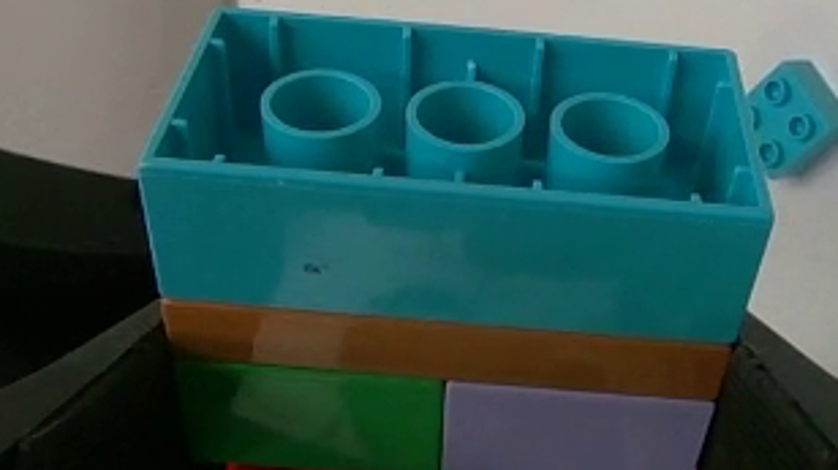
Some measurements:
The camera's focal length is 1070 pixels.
With x growing to the right, is centre_x minus the teal-blue brick at pixel [621, 235]'s x less than zero? Answer: yes
If a horizontal line swept down the image from its top edge, which would it touch first, the teal-blue brick at pixel [621, 235] or the lilac plastic brick at pixel [507, 436]? Answer: the teal-blue brick
If the photo were rotated 90 degrees clockwise, which would be further left: the teal-blue brick at pixel [621, 235] or the lilac plastic brick at pixel [507, 436]? Answer: the lilac plastic brick
